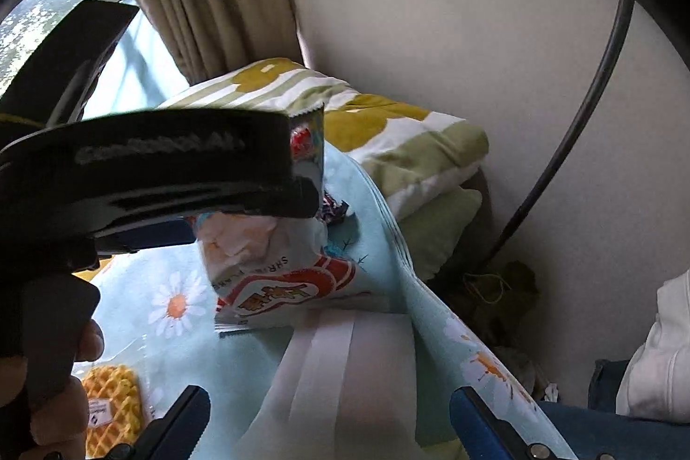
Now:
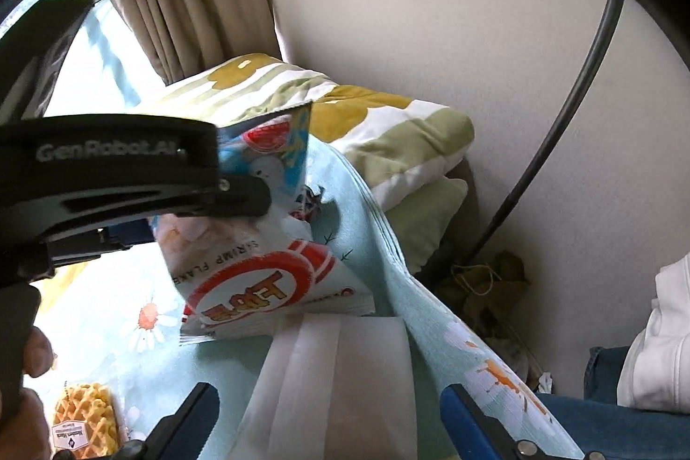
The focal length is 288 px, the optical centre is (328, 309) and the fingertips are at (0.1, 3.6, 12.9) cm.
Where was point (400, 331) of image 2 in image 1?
[406, 326]
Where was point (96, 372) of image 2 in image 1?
[123, 355]
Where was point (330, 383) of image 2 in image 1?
[343, 368]
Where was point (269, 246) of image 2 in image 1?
[296, 247]
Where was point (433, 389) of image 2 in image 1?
[434, 377]
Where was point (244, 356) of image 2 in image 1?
[267, 344]
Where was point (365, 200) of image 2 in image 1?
[379, 208]
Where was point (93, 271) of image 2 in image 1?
[123, 262]
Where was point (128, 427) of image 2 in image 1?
[152, 406]
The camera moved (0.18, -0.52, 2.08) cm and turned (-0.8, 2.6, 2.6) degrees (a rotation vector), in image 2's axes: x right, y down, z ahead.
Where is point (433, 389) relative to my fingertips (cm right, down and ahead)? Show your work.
Same point in image 1: (434, 377)
Lens distortion: small
Corrected for the turn = (434, 377) rotated by (0.8, -2.6, -2.6) degrees = (422, 367)
Disparity in y = 367 - 389 = -22 px
Pixels from centre = 367 - 309 = 58 px
Depth = (focal length · move down - pixels from centre · move ahead) / disparity = (288 · (-0.52) - 58 · 2.08) / (-22) = (-149.76 - 120.64) / (-22) = -270.4 / (-22) = 12.3 cm
Right of the camera ≈ 4.8 cm
Down from the camera ≈ 3.7 cm
Offset = (right, down, depth) - fingertips = (4.8, 3.7, 12.3) - (0.1, 3.6, 12.9) = (4.7, 0.1, -0.6) cm
Between the fingers? maybe
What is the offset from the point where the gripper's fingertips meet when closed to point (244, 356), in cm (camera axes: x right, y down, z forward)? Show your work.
Same point in image 1: (267, 344)
Lens distortion: small
Corrected for the turn = (267, 344) rotated by (0.8, -2.6, -2.6) degrees = (255, 343)
Disparity in y = 343 - 356 = -13 px
Pixels from centre = 343 - 309 = 34 px
Depth = (focal length · move down - pixels from centre · move ahead) / disparity = (288 · (-0.52) - 34 · 2.08) / (-13) = (-149.76 - 70.72) / (-13) = -220.48 / (-13) = 17.0 cm
Right of the camera ≈ -5.2 cm
Down from the camera ≈ 2.8 cm
Offset = (right, down, depth) - fingertips = (-5.2, 2.8, 17.0) - (0.1, 3.6, 12.9) = (-5.3, -0.8, 4.1) cm
Between the fingers? no
